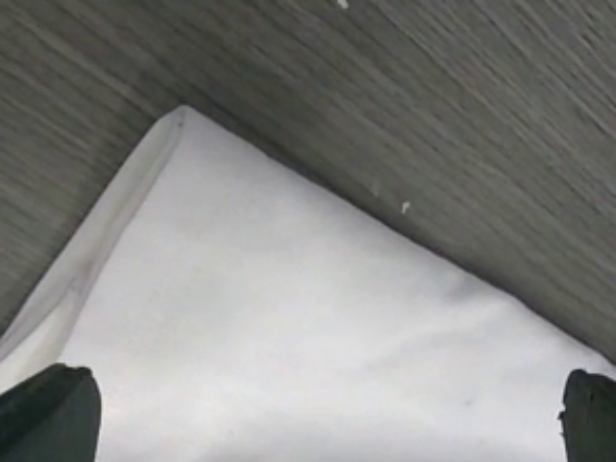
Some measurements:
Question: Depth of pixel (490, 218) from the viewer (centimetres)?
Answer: 23.1 centimetres

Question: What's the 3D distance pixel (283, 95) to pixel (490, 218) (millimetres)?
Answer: 69 millimetres

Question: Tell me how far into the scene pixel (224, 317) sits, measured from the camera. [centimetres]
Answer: 21.0 centimetres

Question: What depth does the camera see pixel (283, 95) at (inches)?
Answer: 8.1 inches

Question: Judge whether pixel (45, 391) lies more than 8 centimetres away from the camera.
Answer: yes

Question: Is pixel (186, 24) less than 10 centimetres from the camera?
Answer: no

